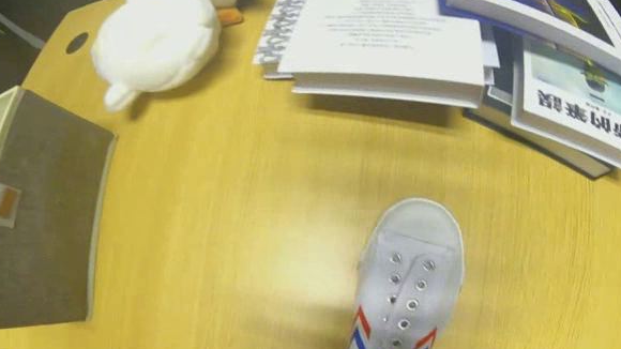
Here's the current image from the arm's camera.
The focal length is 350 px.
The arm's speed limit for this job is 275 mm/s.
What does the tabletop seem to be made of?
It seems to be made of light wood or a wood-look laminate.
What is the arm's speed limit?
275 mm/s
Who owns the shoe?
I can't tell from the photo who owns the shoe.
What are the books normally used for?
They are normally used for reading.
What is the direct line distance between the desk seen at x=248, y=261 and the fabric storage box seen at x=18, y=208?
251mm.
